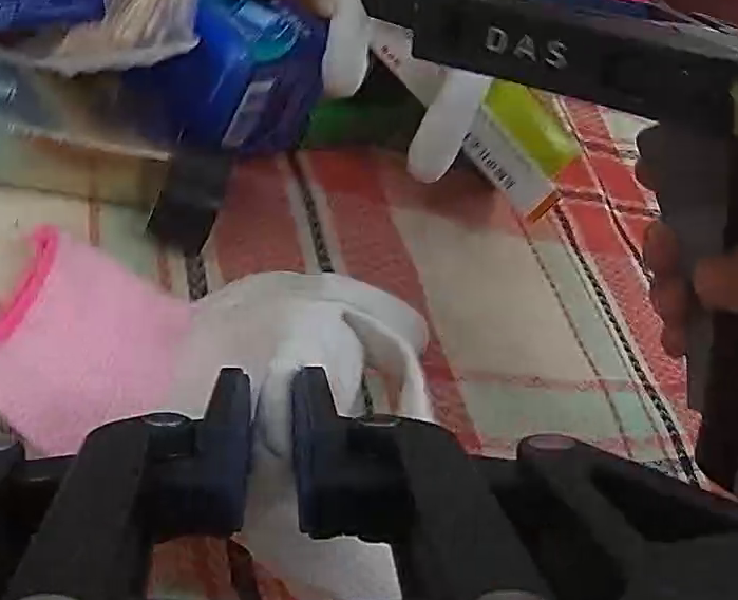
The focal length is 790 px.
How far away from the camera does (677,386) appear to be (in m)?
0.351

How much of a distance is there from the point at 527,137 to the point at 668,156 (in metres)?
0.113

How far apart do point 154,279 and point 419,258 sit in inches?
4.55

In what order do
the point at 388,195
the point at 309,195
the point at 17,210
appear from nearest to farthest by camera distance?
the point at 17,210
the point at 309,195
the point at 388,195

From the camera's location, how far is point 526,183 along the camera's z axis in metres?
0.323

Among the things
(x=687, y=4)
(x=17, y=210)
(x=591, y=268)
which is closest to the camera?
(x=17, y=210)

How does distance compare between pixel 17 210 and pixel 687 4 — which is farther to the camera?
pixel 687 4

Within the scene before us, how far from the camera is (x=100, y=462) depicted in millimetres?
89

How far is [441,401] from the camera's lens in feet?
0.879

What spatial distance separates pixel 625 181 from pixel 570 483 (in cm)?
40.6

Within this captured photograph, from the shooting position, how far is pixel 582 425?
29.7 centimetres

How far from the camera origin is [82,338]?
0.209 meters

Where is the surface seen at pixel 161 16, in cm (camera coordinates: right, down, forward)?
(-6.7, -9.1, 23.6)

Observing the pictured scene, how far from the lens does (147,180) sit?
0.800 feet

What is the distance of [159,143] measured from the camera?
0.801ft

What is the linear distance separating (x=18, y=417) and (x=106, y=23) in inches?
5.20

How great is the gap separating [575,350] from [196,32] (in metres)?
0.201

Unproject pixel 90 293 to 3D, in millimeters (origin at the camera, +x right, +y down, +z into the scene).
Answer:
(-81, -1, 219)

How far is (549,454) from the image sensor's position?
0.099 m

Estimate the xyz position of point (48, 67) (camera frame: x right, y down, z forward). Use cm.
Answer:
(-10.5, -7.5, 23.4)

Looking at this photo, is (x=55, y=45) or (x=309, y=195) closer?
(x=55, y=45)

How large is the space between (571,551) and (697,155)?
0.528 ft

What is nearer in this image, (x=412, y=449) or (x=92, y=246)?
(x=412, y=449)
